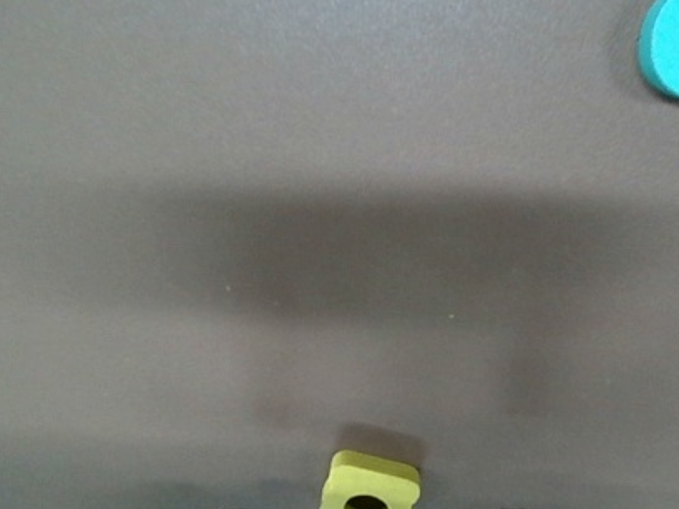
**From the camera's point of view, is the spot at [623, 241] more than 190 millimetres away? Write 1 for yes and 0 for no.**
0

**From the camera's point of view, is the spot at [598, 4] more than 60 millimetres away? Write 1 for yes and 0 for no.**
1

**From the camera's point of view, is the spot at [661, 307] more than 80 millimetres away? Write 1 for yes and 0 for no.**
1

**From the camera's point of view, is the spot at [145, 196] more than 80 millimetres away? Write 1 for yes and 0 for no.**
1

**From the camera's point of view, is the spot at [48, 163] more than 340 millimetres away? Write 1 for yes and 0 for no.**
0

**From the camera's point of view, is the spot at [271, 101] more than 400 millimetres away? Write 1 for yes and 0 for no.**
0

